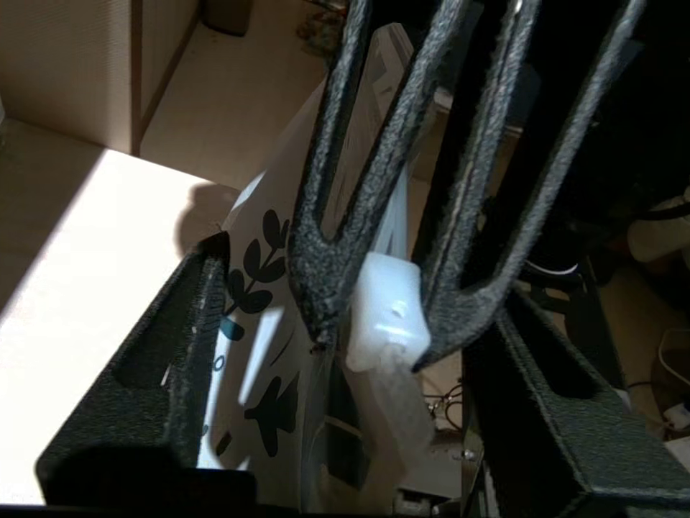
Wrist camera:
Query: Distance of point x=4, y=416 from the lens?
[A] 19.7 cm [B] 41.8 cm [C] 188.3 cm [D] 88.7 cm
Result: [A]
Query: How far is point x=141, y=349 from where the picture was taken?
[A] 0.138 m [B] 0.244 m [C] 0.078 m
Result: [C]
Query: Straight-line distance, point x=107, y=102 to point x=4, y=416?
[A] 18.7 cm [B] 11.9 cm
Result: [A]
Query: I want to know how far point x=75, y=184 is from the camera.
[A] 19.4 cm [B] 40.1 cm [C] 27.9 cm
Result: [C]
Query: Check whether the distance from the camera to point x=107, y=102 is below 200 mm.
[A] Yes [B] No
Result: [B]
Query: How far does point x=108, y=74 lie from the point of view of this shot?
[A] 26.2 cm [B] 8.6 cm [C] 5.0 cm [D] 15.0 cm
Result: [A]
